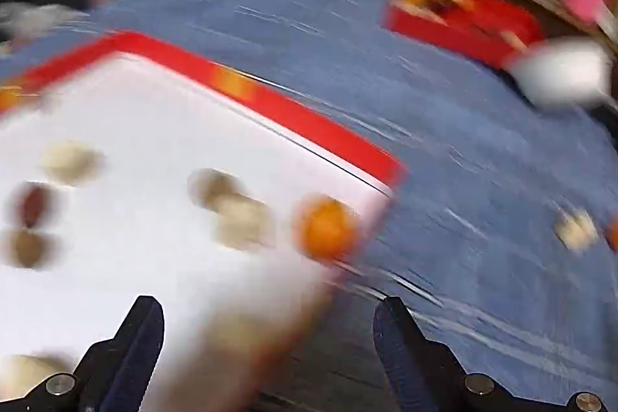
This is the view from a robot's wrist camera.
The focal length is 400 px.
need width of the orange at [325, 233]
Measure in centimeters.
3.0 centimeters
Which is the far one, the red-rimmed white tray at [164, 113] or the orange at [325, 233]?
the red-rimmed white tray
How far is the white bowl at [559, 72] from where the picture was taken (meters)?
0.327 meters
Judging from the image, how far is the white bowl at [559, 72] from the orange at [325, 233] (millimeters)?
356 millimeters
